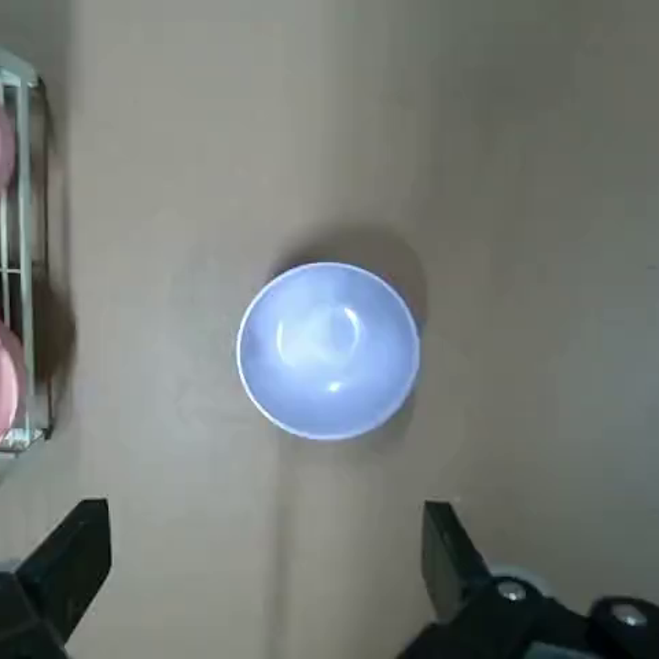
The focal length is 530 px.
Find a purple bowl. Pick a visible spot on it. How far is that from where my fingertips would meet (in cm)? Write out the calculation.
Where the fingertips would meet: pixel (269, 510), depth ~ 15.6 cm
Purple bowl: pixel (330, 352), depth ~ 43.7 cm
Forward = object depth - fingertip depth = 43.7 - 15.6 = 28.1 cm
Right of the fingertips ~ 3.5 cm
Down from the fingertips ~ -3.8 cm
Total distance = sqrt(forward**2 + right**2 + down**2) = sqrt(28.1**2 + 3.5**2 + (-3.8)**2) = 28.6 cm
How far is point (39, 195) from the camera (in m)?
0.425
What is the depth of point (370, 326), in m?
0.427
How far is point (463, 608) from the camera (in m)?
0.092
